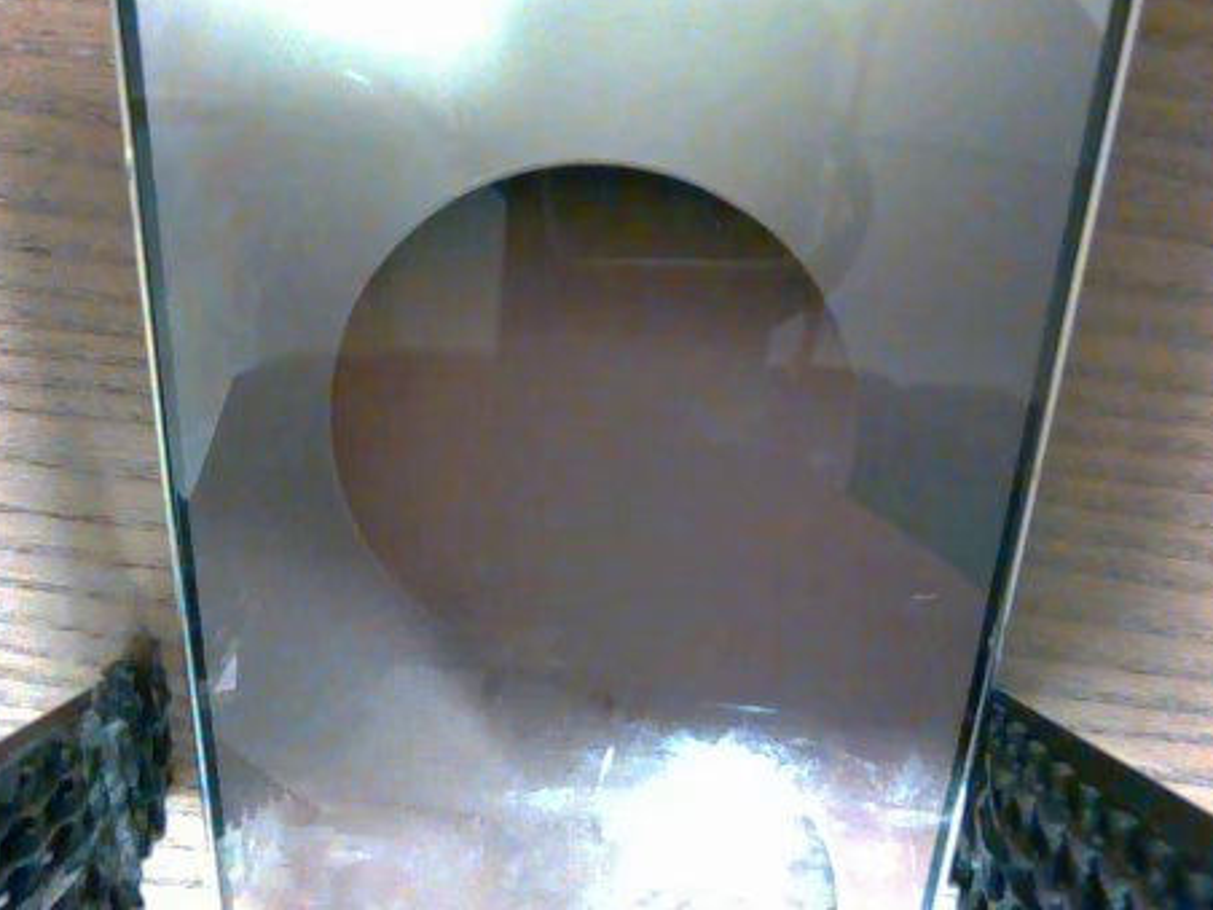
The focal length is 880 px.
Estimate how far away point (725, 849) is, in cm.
9.6
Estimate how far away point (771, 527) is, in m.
0.08
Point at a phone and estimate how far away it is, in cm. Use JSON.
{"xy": [615, 213], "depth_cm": 7.5}
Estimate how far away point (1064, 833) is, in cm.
7.3
